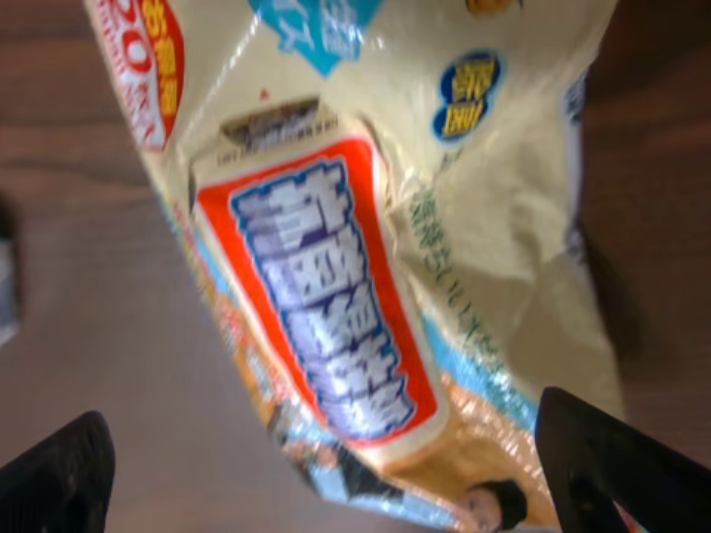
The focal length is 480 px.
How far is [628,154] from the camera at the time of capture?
0.460 feet

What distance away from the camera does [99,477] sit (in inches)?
3.47

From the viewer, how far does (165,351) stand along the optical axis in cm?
19.2

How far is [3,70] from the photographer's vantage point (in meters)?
0.13

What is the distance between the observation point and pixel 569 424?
3.44 inches

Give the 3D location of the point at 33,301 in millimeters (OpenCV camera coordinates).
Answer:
(-130, 14, 182)

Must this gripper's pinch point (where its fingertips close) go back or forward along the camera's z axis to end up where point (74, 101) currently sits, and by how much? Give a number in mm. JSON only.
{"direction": "forward", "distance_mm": 43}

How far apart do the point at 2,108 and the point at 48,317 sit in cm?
8.6

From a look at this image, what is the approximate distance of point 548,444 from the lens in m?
0.10

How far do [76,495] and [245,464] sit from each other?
0.526 feet

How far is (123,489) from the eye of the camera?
0.25 metres

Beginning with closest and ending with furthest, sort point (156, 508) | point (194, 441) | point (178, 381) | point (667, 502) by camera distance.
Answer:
point (667, 502)
point (178, 381)
point (194, 441)
point (156, 508)

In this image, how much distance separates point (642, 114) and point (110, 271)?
0.18 metres

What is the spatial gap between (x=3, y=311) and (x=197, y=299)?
7.6 cm

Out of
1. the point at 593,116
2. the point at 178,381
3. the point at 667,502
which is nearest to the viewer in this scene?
the point at 667,502

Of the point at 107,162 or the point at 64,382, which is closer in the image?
the point at 107,162

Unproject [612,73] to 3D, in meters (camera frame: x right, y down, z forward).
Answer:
(0.066, -0.050, 0.129)

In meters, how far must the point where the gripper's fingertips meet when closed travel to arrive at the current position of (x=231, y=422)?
0.13

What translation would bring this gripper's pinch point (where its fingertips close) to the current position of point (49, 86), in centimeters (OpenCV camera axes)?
(-8.3, -8.9, 4.1)

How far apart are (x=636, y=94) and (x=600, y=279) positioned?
5.9 cm

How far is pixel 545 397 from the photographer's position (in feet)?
0.31

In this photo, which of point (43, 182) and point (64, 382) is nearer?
point (43, 182)

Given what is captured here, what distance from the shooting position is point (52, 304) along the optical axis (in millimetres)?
182

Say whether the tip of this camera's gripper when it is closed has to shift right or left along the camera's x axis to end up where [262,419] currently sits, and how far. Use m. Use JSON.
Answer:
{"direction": "left", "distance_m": 0.032}

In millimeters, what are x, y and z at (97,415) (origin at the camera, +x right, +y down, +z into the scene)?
(-51, 29, 89)

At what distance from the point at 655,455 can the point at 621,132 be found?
0.10 metres

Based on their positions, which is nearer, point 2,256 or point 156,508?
point 2,256
